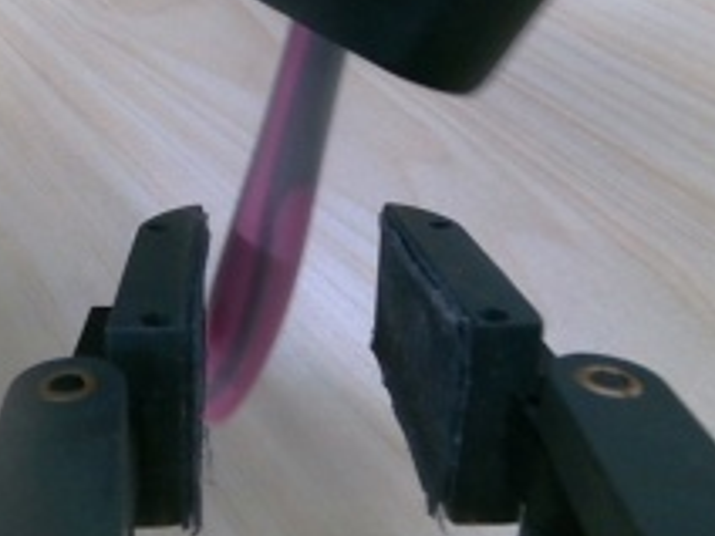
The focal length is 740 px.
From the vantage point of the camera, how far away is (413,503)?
17.2 centimetres

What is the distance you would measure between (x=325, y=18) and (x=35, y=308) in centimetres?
16.6

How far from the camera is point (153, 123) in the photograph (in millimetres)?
240

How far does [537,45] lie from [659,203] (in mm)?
65

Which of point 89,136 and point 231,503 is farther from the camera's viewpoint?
point 89,136

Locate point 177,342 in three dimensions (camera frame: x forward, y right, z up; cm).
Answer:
(6.6, -1.7, -0.7)

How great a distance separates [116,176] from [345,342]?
0.10 m

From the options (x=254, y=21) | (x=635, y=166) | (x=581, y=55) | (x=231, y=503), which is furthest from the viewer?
(x=254, y=21)

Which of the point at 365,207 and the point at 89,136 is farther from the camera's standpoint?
the point at 89,136

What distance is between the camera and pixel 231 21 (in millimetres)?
260

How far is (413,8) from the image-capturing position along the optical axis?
0.238 ft

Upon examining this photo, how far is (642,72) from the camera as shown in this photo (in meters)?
0.23

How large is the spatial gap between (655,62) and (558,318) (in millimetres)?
88

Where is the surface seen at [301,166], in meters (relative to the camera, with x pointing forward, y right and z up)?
(0.088, -0.007, 0.012)

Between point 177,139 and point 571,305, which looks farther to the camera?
point 177,139

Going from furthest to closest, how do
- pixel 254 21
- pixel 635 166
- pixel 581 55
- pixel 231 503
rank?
pixel 254 21
pixel 581 55
pixel 635 166
pixel 231 503

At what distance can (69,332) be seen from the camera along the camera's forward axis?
20.3 centimetres

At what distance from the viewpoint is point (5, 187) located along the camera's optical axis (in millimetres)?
234

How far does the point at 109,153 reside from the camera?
0.774 feet

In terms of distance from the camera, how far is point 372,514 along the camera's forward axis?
0.17 meters

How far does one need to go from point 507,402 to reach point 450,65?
3.5 centimetres

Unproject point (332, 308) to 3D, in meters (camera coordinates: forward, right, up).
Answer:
(0.199, -0.007, -0.011)

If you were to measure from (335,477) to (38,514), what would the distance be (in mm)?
132
